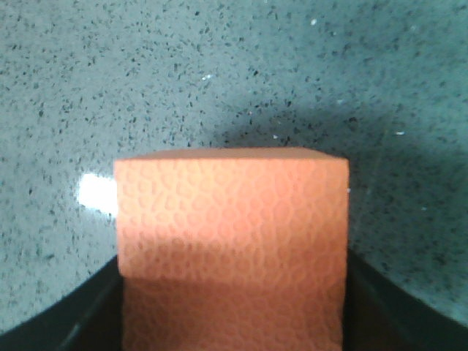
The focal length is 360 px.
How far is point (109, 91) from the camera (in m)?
0.193
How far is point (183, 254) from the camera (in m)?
0.093
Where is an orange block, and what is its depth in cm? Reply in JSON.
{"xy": [232, 234], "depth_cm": 9.3}
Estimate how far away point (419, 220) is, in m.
0.181
